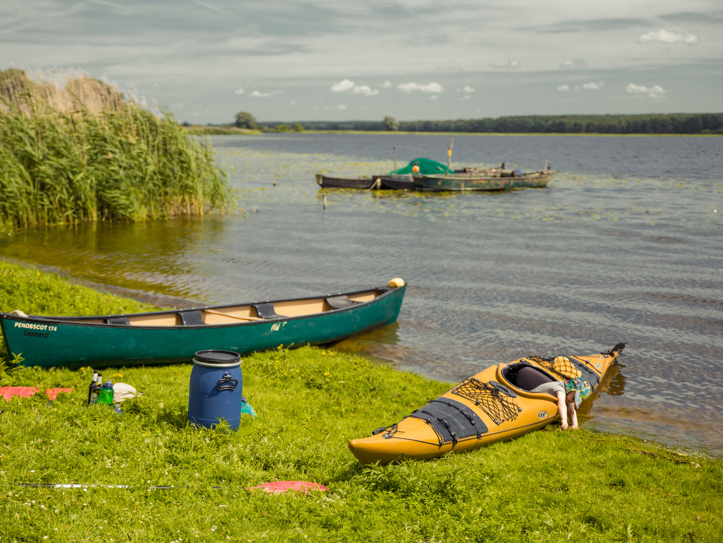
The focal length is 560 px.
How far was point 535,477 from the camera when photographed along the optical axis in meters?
6.49

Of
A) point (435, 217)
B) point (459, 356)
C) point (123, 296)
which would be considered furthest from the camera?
point (435, 217)

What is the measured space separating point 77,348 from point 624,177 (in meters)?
55.5

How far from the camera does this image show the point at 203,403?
671 cm

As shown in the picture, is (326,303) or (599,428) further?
(326,303)

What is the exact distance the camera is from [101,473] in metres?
5.61

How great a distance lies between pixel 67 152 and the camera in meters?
21.1

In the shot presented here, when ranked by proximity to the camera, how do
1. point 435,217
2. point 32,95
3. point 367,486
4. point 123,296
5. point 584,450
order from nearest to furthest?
point 367,486 < point 584,450 < point 123,296 < point 32,95 < point 435,217

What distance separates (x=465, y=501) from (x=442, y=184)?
36.0 metres

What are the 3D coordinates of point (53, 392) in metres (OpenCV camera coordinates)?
(-4.40, 1.72, 7.91)

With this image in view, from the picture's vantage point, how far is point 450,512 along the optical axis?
5.36 meters

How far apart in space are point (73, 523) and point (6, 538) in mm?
490

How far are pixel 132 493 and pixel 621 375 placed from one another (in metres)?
9.23

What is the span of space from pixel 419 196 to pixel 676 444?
32.4 metres

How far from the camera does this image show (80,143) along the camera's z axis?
22054 mm

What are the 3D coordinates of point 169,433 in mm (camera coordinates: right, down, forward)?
(-2251, 1892, 6527)

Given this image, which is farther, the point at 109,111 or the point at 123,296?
the point at 109,111

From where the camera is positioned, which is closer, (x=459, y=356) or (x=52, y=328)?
(x=52, y=328)

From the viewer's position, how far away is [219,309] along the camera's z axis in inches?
442

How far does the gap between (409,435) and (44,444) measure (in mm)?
4083

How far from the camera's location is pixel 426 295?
16.3 m

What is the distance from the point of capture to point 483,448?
734cm

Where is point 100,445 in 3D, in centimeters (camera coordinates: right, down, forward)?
(-288, 192, 613)
